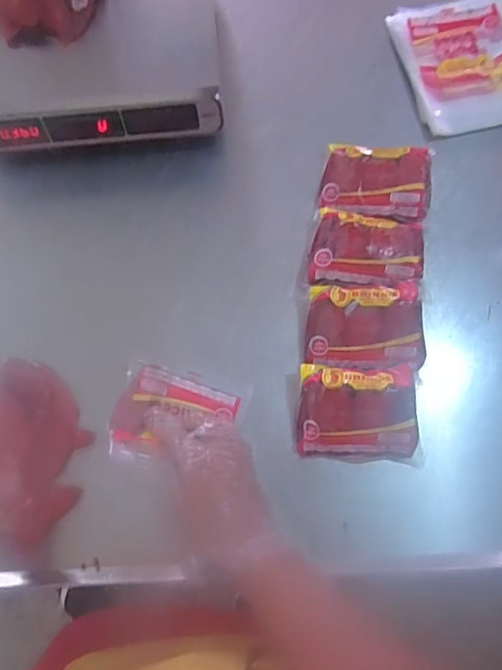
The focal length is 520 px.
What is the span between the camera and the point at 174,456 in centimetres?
55.5

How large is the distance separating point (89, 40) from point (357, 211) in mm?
396

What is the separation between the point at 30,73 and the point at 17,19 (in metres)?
0.058

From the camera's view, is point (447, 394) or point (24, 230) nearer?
point (447, 394)

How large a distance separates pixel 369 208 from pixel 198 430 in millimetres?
343

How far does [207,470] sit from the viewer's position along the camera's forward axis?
1.732ft

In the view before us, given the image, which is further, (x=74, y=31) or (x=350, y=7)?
(x=350, y=7)

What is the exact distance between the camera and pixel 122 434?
0.596 m

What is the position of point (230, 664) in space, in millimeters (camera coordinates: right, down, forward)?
(-19, 317, 504)

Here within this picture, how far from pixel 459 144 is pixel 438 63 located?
12.5 centimetres

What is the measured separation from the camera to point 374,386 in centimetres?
56.7

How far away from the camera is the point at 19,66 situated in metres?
0.645

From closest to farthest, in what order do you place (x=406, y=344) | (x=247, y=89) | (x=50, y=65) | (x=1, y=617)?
(x=406, y=344) → (x=50, y=65) → (x=247, y=89) → (x=1, y=617)

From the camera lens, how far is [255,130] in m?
0.723

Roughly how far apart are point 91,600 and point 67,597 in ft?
0.191

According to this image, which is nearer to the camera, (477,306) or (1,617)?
(477,306)

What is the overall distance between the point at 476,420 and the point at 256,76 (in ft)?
1.805

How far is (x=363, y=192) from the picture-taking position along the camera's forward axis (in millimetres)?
655

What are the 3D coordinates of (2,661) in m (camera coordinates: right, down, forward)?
(-0.573, 0.752, 1.209)

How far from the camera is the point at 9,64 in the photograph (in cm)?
64.3

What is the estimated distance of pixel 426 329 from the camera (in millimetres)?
639

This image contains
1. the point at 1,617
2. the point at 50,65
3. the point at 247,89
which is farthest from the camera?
the point at 1,617

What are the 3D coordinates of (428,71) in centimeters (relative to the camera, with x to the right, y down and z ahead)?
(24.3, -36.0, 71.7)
